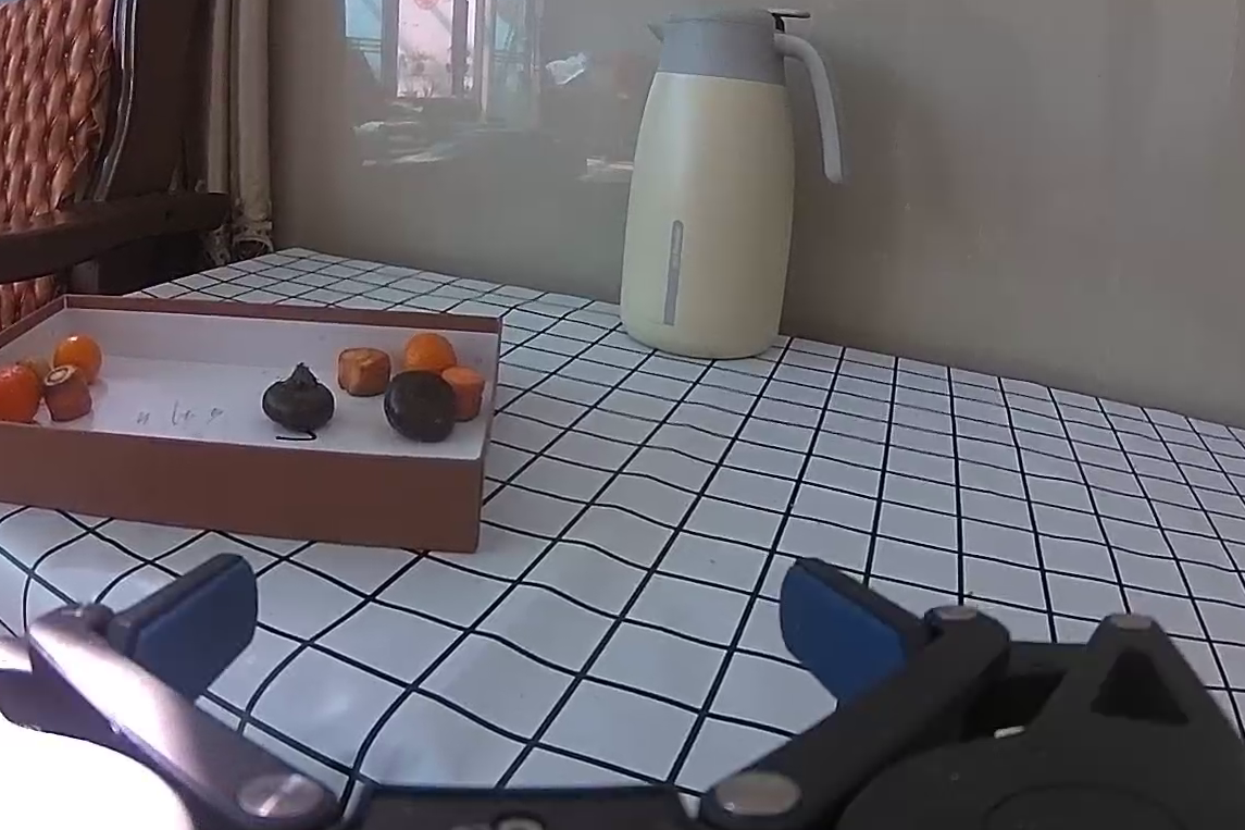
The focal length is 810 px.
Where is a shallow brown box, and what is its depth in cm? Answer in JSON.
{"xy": [175, 441], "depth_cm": 34.2}
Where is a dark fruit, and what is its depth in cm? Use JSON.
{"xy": [418, 401], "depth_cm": 45.5}
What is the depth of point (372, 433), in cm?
46.5
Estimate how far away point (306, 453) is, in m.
0.342
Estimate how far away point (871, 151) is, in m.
0.640
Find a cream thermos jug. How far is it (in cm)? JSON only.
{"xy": [713, 171], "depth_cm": 57.5}
